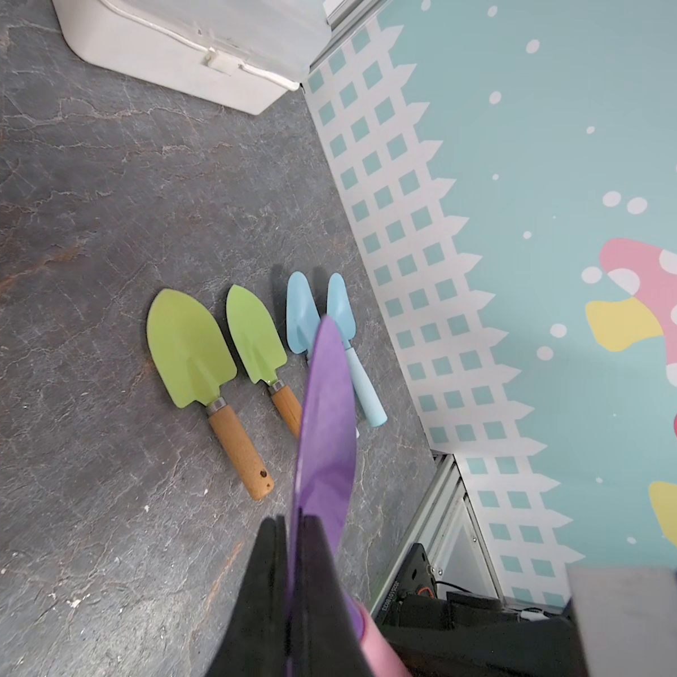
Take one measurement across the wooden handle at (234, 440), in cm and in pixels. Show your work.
Real span ≈ 8.0 cm
Edge pixels: (217, 410), (266, 494)
Apparent span = sqrt((266 - 217)^2 + (494 - 410)^2) = 97 px
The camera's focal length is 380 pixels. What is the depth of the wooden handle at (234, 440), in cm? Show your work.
Depth = focal length * real span / apparent span = 380 * 8.0 / 97 = 31.3 cm
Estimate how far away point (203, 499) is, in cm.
32.2
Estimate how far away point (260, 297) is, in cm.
43.9
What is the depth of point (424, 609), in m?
0.440
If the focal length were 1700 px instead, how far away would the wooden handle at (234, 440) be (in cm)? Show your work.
Depth = focal length * real span / apparent span = 1700 * 8.0 / 97 = 140.2 cm
